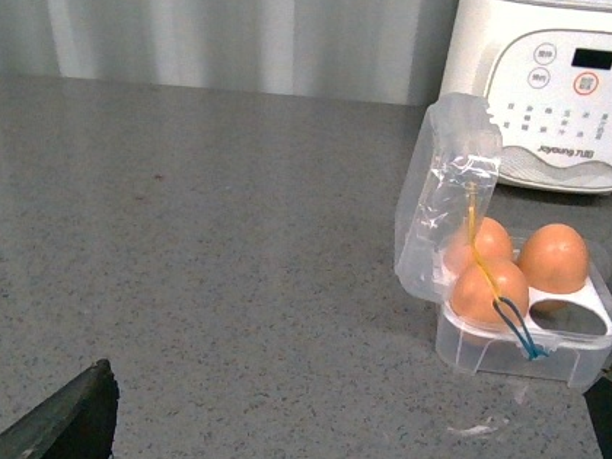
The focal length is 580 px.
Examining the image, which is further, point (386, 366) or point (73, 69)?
point (73, 69)

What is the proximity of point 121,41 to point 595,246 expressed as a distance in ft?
2.054

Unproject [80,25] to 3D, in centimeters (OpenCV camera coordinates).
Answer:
(-29.6, -26.7, 77.3)

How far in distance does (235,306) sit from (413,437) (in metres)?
0.142

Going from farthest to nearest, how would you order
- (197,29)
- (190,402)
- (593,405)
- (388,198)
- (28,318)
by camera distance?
(197,29)
(388,198)
(28,318)
(190,402)
(593,405)

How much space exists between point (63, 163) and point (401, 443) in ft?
1.386

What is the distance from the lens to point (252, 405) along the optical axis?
0.974 feet

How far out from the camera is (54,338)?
33.4cm

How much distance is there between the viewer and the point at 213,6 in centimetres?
74.9

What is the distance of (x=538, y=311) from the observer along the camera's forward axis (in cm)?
33.2

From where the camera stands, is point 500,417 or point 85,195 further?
point 85,195

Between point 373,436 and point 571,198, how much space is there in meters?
0.369

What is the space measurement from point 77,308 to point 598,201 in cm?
46.5

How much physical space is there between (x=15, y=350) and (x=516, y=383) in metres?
0.284

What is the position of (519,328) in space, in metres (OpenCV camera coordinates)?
(0.115, 0.053, 0.310)

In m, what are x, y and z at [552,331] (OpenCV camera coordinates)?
(0.133, 0.055, 0.311)

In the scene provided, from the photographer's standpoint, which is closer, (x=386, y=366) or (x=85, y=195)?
(x=386, y=366)

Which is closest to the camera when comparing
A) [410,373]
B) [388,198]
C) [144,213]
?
[410,373]

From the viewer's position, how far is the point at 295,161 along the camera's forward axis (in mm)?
594

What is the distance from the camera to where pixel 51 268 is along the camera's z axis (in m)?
0.398

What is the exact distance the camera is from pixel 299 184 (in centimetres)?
54.3

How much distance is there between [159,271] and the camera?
0.402 meters

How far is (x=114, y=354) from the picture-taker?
1.069ft
